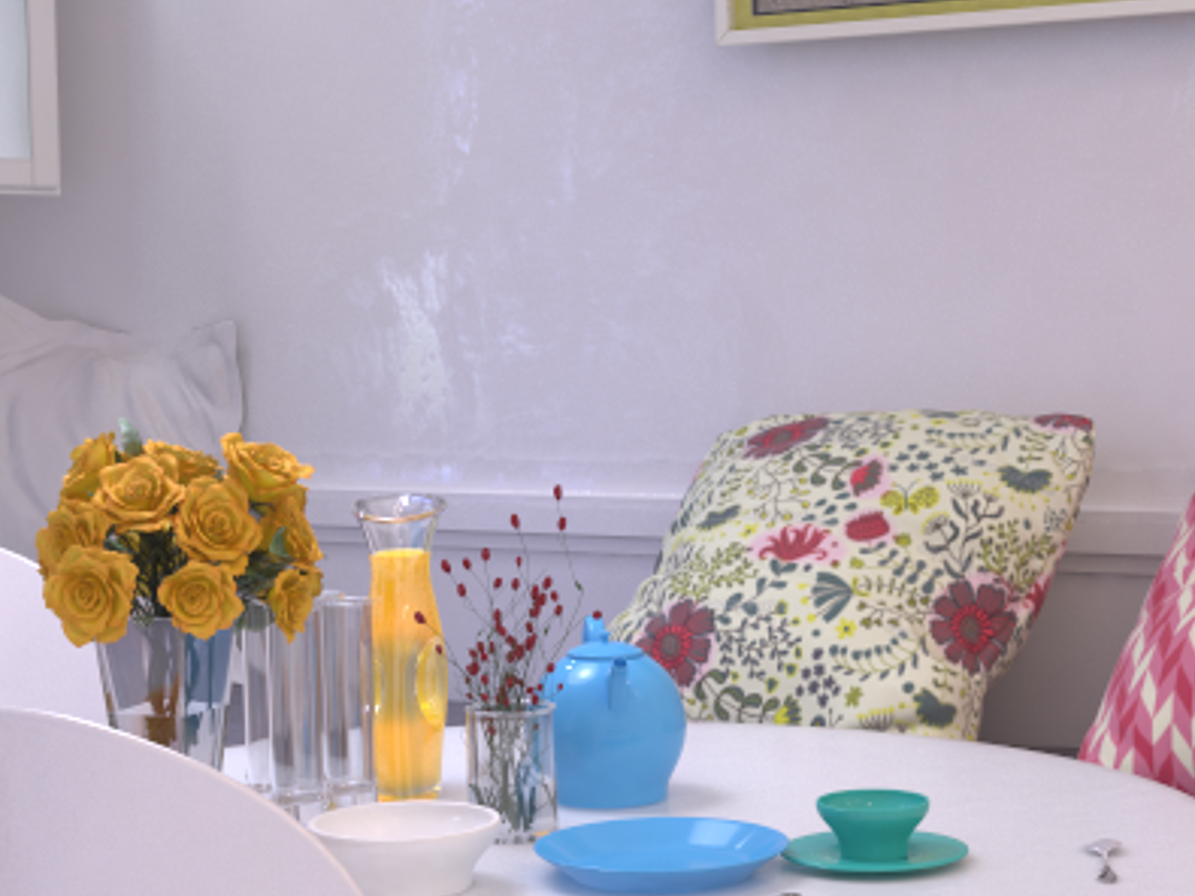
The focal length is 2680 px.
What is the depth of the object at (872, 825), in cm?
207.8
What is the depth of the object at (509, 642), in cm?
220.6
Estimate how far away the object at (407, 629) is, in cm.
239.0
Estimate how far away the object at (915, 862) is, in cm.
207.9
